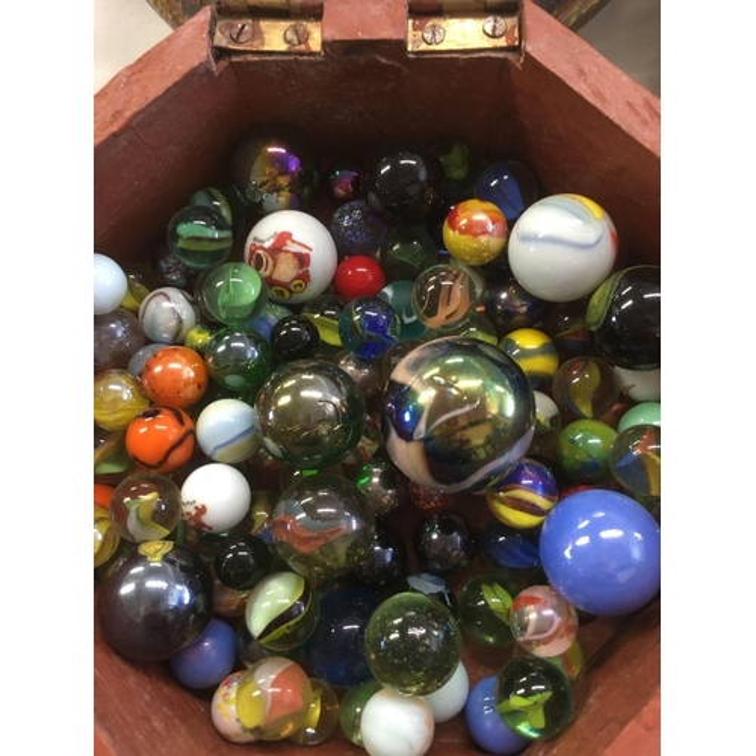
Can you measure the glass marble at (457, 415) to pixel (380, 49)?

8.9 centimetres

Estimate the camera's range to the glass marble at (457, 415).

23.8 centimetres

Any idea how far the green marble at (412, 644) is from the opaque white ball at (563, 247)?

9.6 centimetres

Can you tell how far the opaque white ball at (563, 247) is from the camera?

26.6 centimetres

